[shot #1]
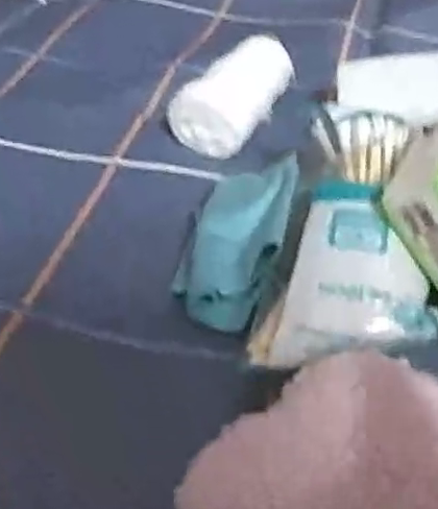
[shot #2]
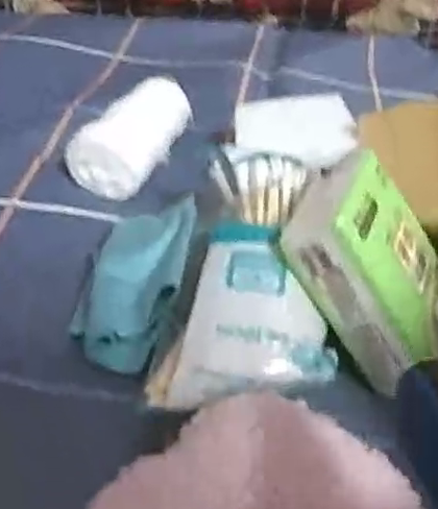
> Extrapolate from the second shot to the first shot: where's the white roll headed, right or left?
right
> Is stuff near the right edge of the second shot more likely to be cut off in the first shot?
yes
